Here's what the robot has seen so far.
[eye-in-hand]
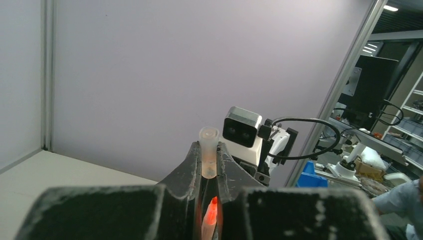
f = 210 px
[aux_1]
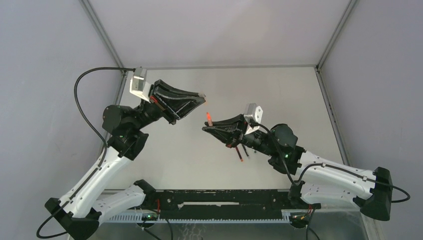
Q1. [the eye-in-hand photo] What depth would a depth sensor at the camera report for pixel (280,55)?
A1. About 0.749 meters.

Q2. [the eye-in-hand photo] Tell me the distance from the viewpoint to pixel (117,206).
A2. About 0.032 meters.

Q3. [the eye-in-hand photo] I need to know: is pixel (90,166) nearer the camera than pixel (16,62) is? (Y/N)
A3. N.

